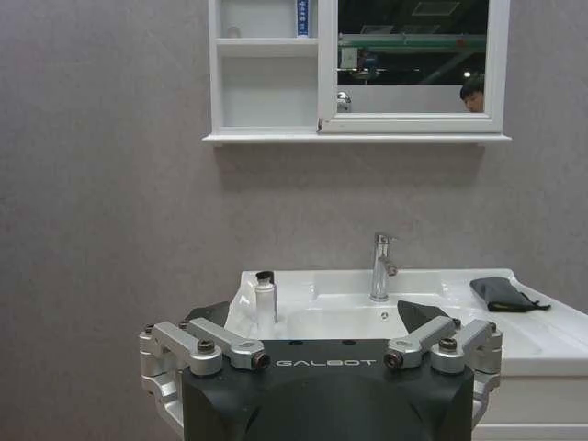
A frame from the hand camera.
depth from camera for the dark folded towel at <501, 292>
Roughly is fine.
Estimated at 0.92 meters.

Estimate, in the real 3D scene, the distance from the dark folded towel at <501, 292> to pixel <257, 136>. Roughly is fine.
Around 0.74 meters, point to point.

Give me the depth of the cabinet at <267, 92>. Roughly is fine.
Depth: 1.00 meters.

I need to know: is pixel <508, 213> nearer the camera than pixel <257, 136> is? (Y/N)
N

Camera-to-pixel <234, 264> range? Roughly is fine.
Around 1.05 meters.

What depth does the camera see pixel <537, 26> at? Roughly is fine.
Approximately 0.98 meters.

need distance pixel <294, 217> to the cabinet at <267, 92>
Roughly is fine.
They're about 0.36 meters apart.

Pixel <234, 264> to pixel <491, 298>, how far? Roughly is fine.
0.69 meters or so.

